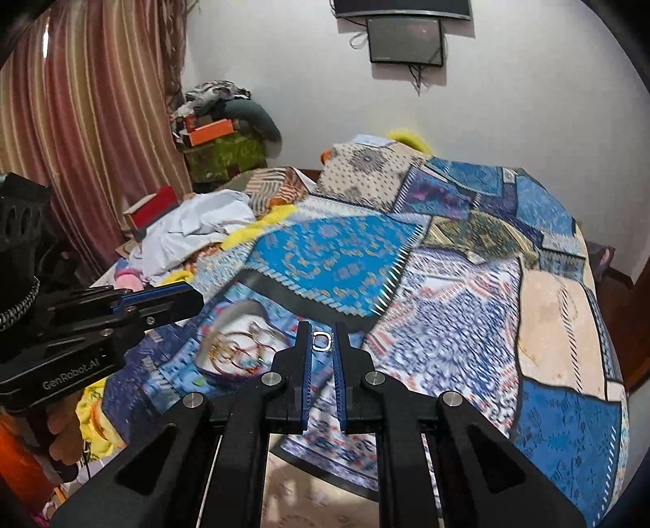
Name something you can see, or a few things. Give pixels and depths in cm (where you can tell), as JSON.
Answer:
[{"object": "wall screen", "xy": [406, 39]}, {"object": "small silver ring", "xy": [322, 340]}, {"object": "heart-shaped jewelry box", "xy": [235, 345], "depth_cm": 24.4}]

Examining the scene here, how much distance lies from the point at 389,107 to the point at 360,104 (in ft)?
0.584

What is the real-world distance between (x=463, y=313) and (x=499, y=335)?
0.048 m

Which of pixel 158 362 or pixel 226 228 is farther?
pixel 226 228

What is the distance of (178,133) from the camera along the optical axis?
1.394 metres

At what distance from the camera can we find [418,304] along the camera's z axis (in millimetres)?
270

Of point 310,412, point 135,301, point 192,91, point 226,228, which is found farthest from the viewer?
point 192,91

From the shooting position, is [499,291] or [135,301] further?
[499,291]

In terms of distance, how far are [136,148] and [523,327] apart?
2.052 m

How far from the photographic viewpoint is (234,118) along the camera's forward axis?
134.6 centimetres

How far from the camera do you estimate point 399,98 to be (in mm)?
1117

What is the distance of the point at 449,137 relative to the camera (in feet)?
3.699

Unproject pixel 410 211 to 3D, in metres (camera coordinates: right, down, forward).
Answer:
(0.231, -0.141, 0.577)

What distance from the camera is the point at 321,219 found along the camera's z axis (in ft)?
1.401

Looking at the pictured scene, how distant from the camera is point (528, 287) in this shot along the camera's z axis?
0.237 meters

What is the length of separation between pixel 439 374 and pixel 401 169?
1.873ft

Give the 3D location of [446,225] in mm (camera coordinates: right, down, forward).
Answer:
(247, -83, 427)

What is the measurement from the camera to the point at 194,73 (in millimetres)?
1489
